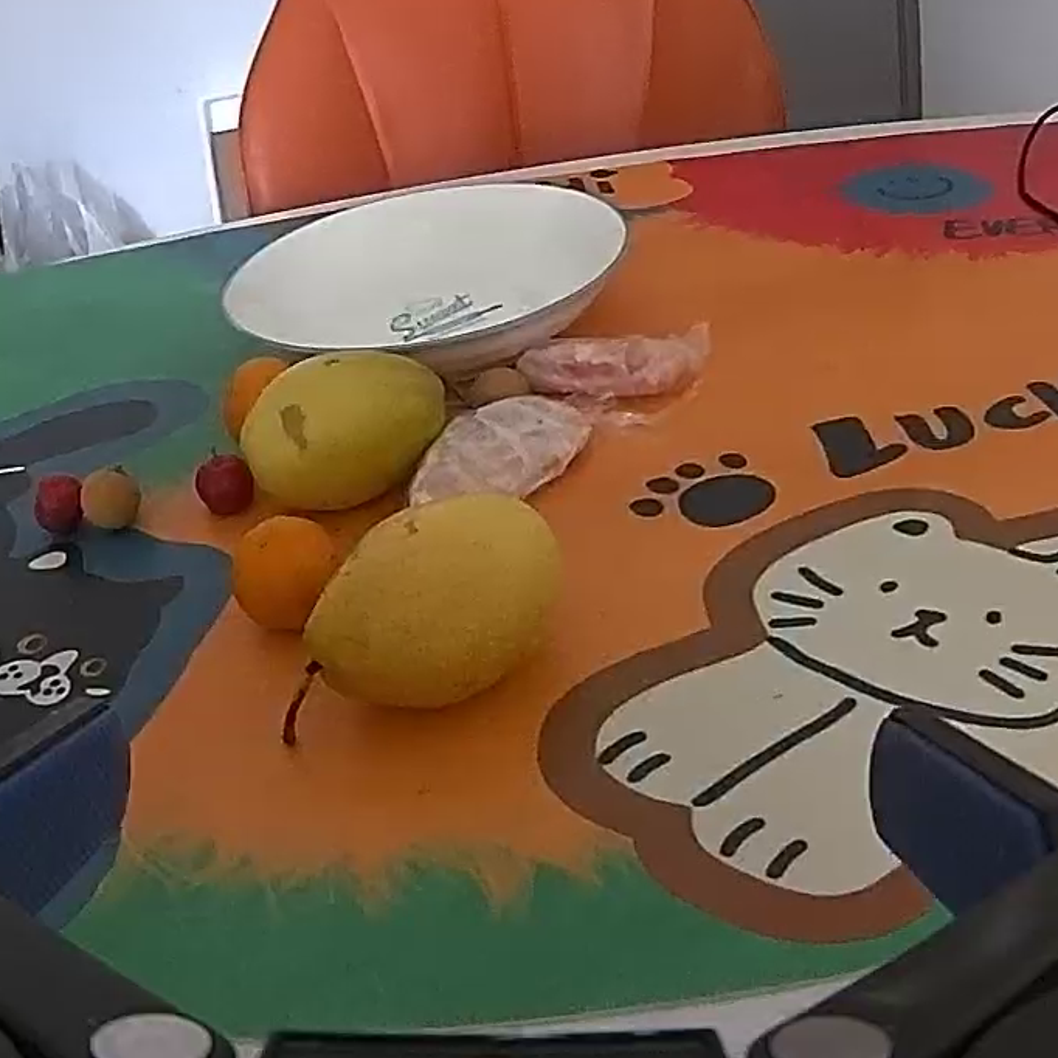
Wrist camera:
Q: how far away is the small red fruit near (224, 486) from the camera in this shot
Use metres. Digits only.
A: 0.459
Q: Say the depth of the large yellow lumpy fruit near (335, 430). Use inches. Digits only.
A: 16.6
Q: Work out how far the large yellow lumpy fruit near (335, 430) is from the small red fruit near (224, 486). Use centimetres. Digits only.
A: 6.7
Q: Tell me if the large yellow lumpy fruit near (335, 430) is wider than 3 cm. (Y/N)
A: Y
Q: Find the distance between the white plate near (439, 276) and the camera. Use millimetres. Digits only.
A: 616
